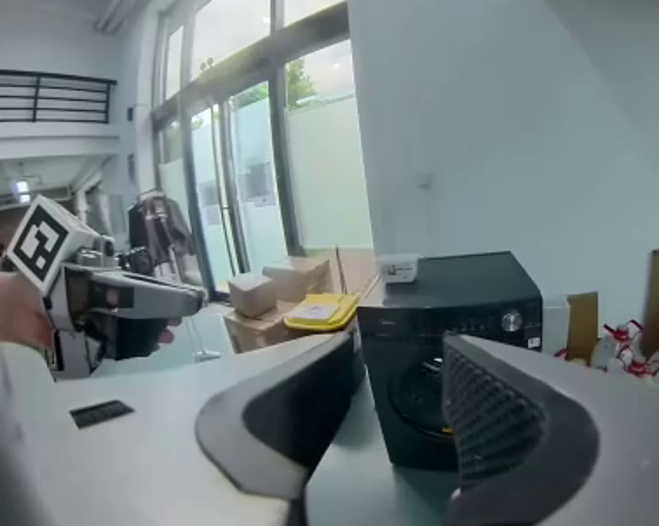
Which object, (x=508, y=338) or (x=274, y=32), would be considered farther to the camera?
(x=274, y=32)

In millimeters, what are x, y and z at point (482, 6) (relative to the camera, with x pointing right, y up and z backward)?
(804, 1452, -876)

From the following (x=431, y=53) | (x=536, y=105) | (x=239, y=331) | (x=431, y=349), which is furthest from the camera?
(x=239, y=331)

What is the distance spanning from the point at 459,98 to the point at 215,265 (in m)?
3.144

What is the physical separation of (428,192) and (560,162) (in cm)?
78.3

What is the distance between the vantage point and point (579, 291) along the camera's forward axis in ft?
3.699

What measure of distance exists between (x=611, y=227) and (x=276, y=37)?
3035 mm

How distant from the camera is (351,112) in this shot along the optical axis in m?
1.836

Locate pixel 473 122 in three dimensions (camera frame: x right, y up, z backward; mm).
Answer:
(773, 758, -1159)

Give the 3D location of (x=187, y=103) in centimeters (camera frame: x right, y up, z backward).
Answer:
(-187.1, 184.0, -283.7)

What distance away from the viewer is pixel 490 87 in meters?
1.040

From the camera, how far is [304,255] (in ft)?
8.151

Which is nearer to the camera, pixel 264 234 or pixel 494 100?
pixel 494 100

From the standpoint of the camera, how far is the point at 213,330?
8.981ft

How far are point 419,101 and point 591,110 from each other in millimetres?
1007

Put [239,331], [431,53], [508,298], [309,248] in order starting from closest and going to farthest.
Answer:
[508,298], [431,53], [239,331], [309,248]

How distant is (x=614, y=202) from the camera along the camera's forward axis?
2.877 ft

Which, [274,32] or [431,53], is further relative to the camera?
[274,32]

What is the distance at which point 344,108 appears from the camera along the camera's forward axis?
1.862m

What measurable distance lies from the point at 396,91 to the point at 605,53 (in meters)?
1.285

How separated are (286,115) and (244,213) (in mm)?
1091

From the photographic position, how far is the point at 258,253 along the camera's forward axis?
281.2 cm

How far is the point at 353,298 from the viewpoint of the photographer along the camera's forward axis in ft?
5.562
